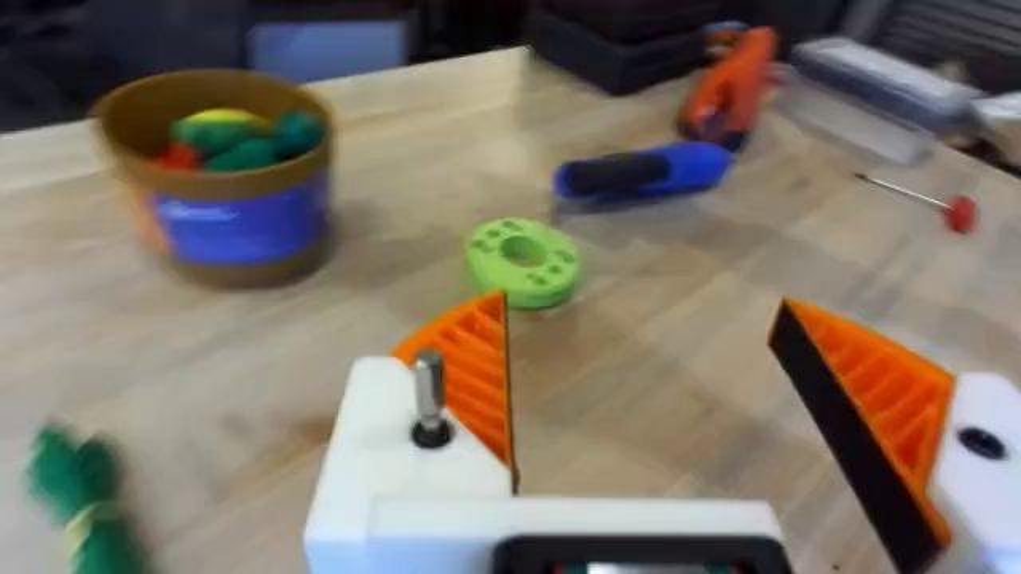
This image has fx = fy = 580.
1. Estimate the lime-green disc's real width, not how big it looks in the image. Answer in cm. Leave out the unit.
8.4
